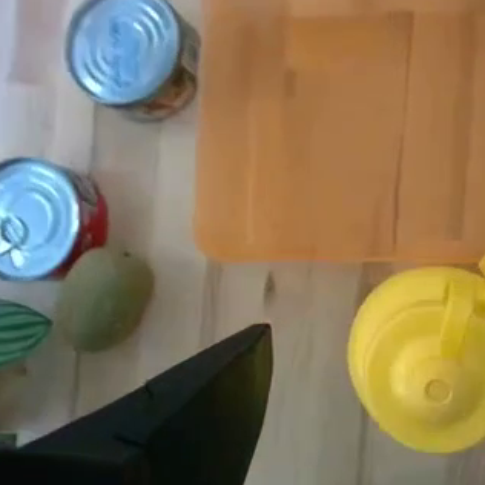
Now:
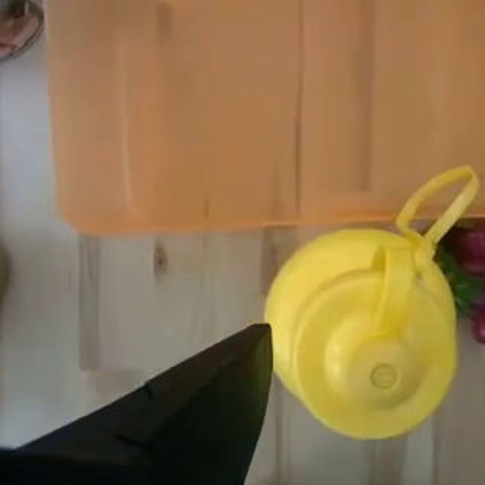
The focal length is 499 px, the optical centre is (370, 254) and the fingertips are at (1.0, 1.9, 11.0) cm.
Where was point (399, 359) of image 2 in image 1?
[452, 376]
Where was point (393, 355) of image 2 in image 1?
[446, 372]
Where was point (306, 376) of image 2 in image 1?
[375, 394]
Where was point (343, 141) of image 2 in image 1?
[438, 190]
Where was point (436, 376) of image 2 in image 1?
out of view
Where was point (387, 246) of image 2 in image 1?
[453, 279]
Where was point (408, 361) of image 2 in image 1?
[462, 379]
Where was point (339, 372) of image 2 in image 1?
[403, 389]
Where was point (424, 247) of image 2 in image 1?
out of view
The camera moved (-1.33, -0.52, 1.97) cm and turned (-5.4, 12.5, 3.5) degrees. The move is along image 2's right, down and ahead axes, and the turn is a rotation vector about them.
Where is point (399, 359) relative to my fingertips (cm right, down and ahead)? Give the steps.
Match in image 1: (452, 376)
Lens distortion: small
With the camera's turn undone = (452, 376) rotated by (5.4, -12.5, -3.5) degrees = (348, 324)
Shift in x = 348 − 399 = -51 px
Pixels from centre = 348 − 370 = -22 px
Depth = (focal length × move right − pixels from centre × move ahead) / shift = (499 × (-1.33) − (-22) × 1.97) / (-51) = (-663.67 − (-43.34)) / (-51) = -620.33 / (-51) = 12.2 cm
Right of the camera = (x − centre x) × depth / focal length = (399 − 370) × 12.2 / 499 = 0.7 cm
Down from the camera = (y − centre y) × depth / focal length = (359 − 254) × 12.2 / 499 = 2.6 cm
From the fingertips = (right, down, depth) − fingertips = (0.7, 2.6, 12.2) − (1.0, 1.9, 11.0) = (-0.3, 0.7, 1.2) cm
Between the fingers? maybe
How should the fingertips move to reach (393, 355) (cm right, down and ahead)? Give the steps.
Match in image 1: (446, 372)
Lens distortion: small
With the camera's turn undone = (446, 372) rotated by (5.4, -12.5, -3.5) degrees = (342, 321)
Shift in x = 342 − 393 = -51 px
Pixels from centre = 342 − 370 = -28 px
Depth = (focal length × move right − pixels from centre × move ahead) / shift = (499 × (-1.33) − (-28) × 1.97) / (-51) = (-663.67 − (-55.16)) / (-51) = -608.51 / (-51) = 11.9 cm
Right of the camera = (x − centre x) × depth / focal length = (393 − 370) × 11.9 / 499 = 0.5 cm
Down from the camera = (y − centre y) × depth / focal length = (355 − 254) × 11.9 / 499 = 2.4 cm
From the fingertips = (right, down, depth) − fingertips = (0.5, 2.4, 11.9) − (1.0, 1.9, 11.0) = (-0.5, 0.5, 0.9) cm
Between the fingers? maybe
